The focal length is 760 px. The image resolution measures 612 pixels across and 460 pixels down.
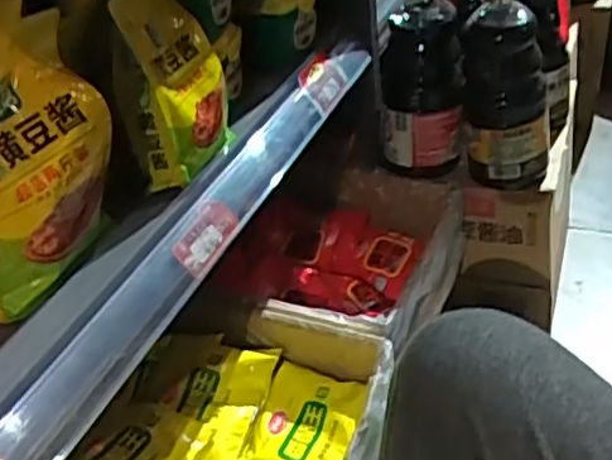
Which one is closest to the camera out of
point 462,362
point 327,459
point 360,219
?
point 462,362

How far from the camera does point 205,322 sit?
32.85 inches

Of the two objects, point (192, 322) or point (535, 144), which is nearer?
point (192, 322)

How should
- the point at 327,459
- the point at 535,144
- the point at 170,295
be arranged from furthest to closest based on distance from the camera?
the point at 535,144, the point at 327,459, the point at 170,295

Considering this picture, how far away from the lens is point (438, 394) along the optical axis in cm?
43.5

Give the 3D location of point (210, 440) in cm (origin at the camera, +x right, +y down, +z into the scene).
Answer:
(-9.1, 20.1, 72.6)

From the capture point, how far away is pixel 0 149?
49.0 centimetres

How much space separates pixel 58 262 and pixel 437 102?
22.32 inches

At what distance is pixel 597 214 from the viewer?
1.343 metres

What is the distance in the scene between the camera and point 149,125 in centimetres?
61.4

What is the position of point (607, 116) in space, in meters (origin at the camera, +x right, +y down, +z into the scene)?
(0.666, -0.249, 1.690)

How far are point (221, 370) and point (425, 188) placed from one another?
0.378 metres

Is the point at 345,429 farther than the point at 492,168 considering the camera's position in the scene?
No

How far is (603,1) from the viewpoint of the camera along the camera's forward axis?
1553 millimetres

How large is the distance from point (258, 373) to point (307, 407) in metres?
0.061

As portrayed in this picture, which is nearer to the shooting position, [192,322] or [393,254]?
[192,322]

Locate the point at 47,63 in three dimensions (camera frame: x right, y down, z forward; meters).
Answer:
(-0.177, -0.113, 0.527)

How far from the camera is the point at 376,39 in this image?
950 millimetres

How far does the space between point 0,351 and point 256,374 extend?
0.332 metres

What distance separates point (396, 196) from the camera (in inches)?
39.73

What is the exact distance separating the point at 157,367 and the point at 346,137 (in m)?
0.445

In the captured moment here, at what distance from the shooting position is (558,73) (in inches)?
40.50

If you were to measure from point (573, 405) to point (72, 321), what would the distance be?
325 millimetres
